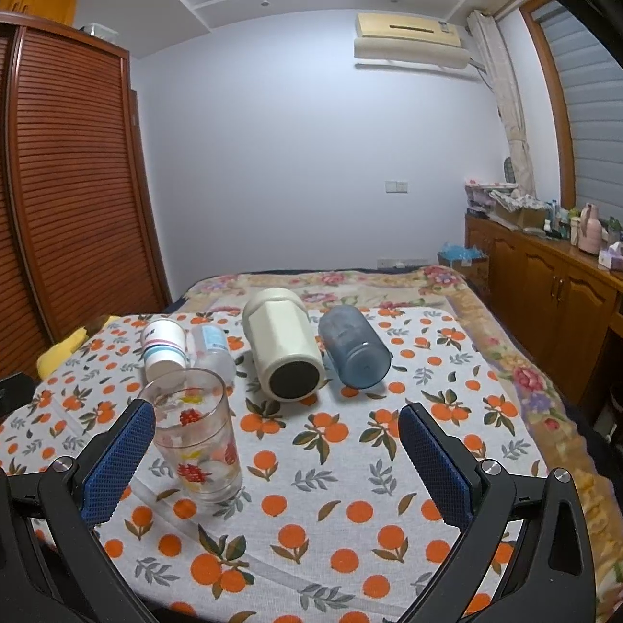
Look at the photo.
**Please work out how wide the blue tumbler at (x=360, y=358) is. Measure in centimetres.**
Approximately 5.9cm.

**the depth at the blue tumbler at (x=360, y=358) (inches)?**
It's 12.0in away.

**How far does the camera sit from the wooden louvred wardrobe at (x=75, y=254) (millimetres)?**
878mm from the camera.

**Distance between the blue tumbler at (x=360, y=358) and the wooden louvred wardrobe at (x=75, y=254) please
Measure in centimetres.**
It comes to 104.0cm.

